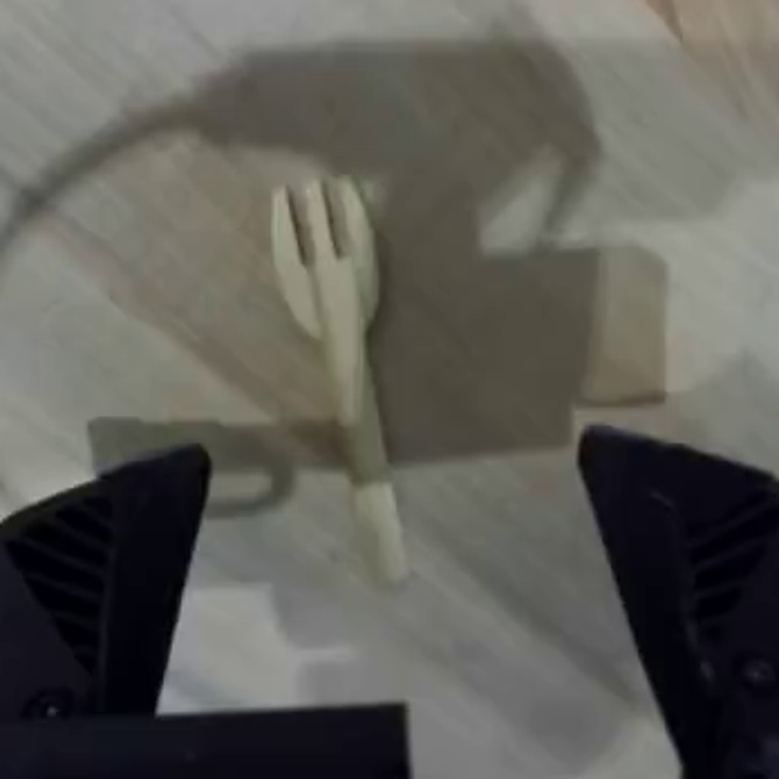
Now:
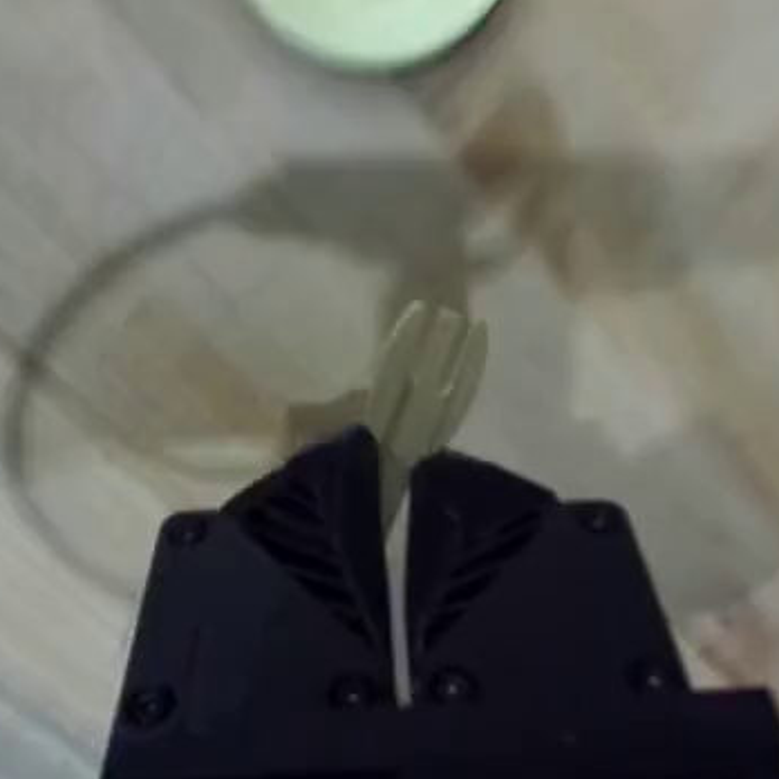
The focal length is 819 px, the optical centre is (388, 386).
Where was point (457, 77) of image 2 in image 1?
out of view
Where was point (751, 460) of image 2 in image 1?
out of view
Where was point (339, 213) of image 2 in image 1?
out of view
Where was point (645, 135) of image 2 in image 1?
out of view
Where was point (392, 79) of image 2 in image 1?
out of view
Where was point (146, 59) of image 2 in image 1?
out of view
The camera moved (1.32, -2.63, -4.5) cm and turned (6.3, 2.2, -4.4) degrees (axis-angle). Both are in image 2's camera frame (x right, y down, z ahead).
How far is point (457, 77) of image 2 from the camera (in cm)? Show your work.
In image 1: out of view, so can't triangulate
Depth ~ 22.9 cm
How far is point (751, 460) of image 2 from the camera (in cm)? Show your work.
In image 1: out of view, so can't triangulate
Depth ~ 27.1 cm
